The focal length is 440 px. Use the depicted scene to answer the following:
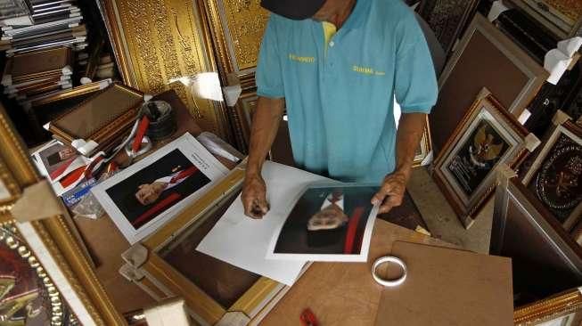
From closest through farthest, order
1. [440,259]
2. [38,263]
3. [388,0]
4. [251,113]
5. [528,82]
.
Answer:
[38,263] < [440,259] < [388,0] < [528,82] < [251,113]

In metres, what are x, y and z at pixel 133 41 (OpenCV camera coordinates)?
(-0.84, -0.65, 2.34)

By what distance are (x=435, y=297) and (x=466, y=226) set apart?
1.64 m

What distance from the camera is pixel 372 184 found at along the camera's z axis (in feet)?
4.05

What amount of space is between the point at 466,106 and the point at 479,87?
0.42 feet

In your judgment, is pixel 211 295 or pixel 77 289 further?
pixel 211 295

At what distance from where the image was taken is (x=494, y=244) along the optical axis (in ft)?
4.97

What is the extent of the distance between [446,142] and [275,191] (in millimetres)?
1622

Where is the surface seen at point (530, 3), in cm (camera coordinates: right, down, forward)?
(125, -83, 228)

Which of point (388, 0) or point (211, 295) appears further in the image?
point (388, 0)

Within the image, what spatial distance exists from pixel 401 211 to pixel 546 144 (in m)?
1.06

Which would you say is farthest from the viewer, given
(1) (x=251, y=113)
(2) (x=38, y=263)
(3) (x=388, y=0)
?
(1) (x=251, y=113)

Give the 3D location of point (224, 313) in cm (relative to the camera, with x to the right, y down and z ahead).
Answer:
(-15, 34, 99)

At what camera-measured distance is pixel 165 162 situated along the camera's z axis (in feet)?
5.03

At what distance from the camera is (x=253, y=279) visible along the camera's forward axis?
41.6 inches

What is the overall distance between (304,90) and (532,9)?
1.56 m

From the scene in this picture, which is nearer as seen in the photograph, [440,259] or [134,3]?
[440,259]

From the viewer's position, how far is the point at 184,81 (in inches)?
96.2

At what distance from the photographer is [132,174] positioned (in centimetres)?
149

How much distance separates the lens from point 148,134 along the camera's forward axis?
5.41ft

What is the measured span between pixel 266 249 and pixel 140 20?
1738 millimetres

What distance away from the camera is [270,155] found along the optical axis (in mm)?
2459

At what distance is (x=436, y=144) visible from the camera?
2.84m
